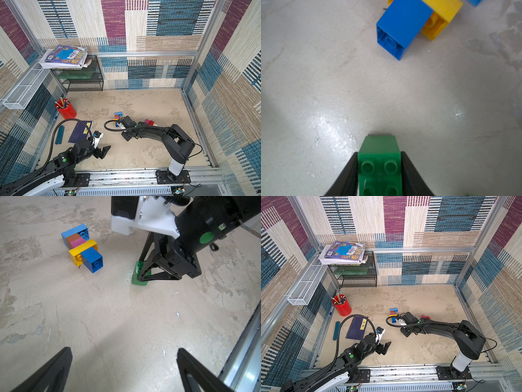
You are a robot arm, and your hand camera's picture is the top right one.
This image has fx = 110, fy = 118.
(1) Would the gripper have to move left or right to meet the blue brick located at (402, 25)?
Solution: right
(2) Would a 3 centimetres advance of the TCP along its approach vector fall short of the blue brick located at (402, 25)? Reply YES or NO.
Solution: YES
